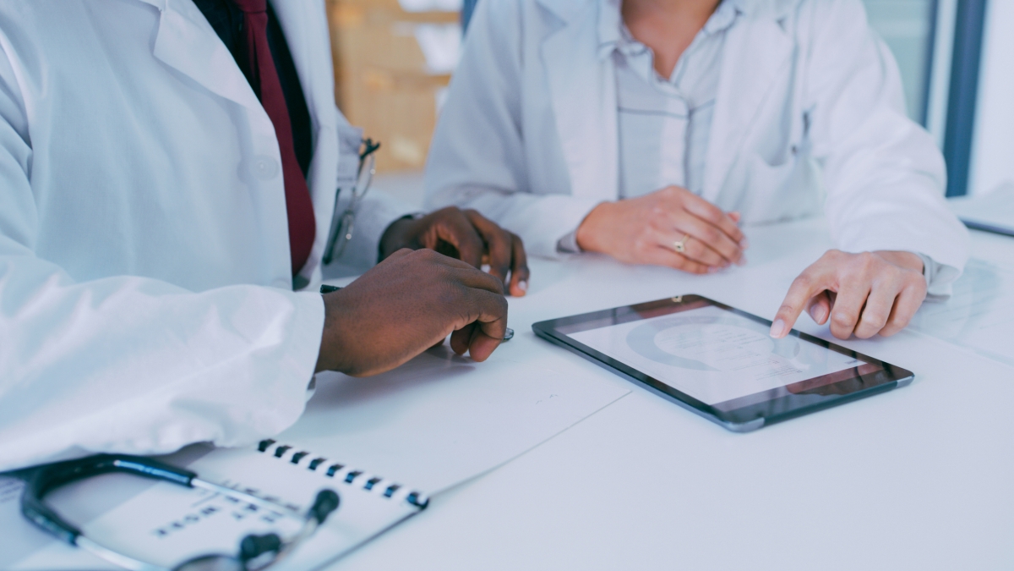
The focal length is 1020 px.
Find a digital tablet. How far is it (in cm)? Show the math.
Location: (723, 359)
Opposite edges: (531, 326), (906, 384)
Apparent size = sqrt((906 - 531)**2 + (384 - 326)**2) = 379 px
Physical size ~ 25.0 cm
Depth = focal length * physical size / apparent size = 1020 * 25.0 / 379 = 67.3 cm
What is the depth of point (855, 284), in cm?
74.1
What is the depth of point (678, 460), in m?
0.56
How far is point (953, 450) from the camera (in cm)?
57.0
